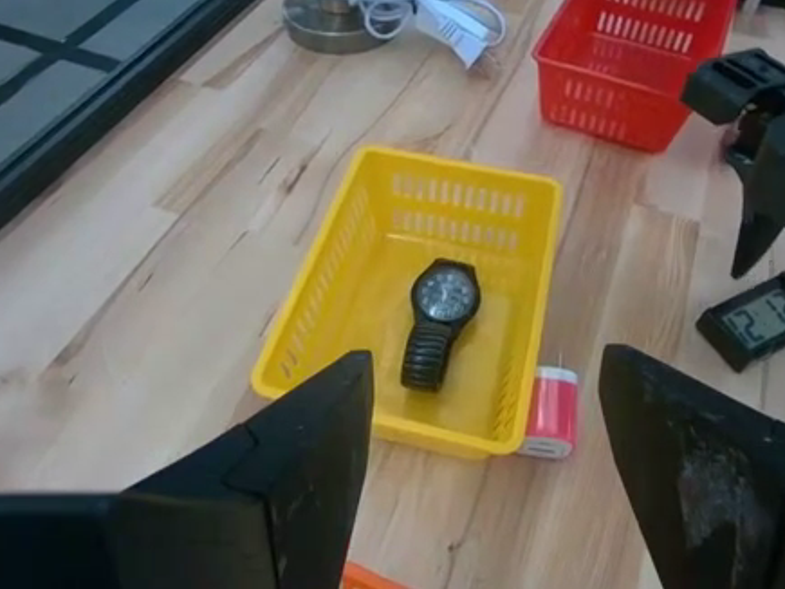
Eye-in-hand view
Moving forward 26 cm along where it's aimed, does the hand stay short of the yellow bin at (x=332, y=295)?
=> nope
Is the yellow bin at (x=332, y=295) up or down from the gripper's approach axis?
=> down
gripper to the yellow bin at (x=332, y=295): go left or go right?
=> left
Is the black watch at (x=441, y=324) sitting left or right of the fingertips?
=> left
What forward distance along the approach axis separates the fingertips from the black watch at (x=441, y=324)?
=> roughly 0.175 m
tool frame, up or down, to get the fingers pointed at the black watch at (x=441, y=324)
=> down
